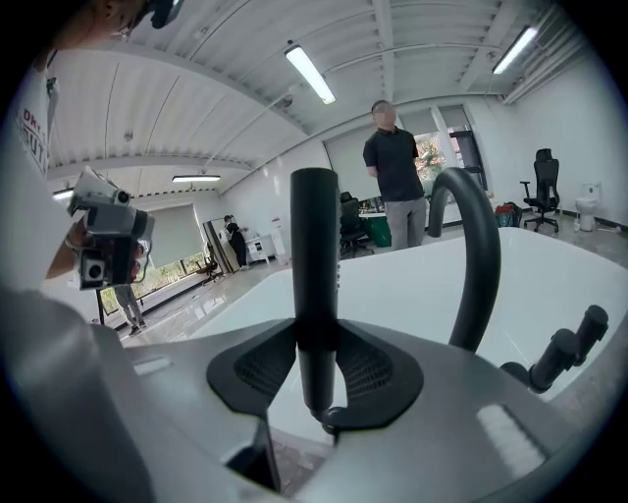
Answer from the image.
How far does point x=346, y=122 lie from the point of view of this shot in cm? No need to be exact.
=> 261 cm
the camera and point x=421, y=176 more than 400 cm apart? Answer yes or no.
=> No
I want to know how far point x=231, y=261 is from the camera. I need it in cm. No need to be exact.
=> 419 cm
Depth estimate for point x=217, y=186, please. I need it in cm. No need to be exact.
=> 419 cm
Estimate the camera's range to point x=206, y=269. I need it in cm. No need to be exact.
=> 371 cm
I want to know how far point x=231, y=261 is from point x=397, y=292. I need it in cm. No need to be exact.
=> 468 cm
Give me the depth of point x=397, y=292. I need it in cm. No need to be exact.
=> 69 cm
